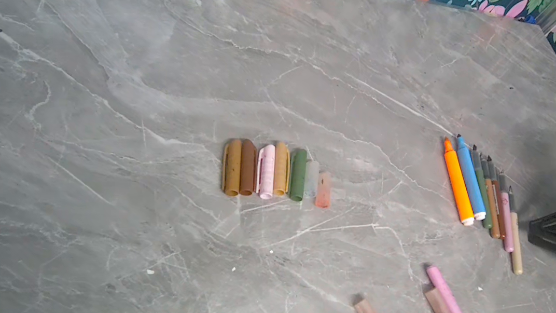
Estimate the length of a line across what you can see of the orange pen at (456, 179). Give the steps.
Real span ≈ 12.0 cm
Edges: (445, 138), (469, 225)
Apparent span = √((469 − 445)² + (225 − 138)²) = 90 px
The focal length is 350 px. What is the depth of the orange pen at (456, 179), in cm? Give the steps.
Distance = focal length × real span / apparent span = 350 × 12.0 / 90 = 46.7 cm
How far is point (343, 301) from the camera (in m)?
0.347
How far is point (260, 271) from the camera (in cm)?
33.0
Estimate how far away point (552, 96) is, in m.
0.671
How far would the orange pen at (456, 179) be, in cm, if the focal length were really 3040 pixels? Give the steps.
Distance = focal length × real span / apparent span = 3040 × 12.0 / 90 = 405.3 cm
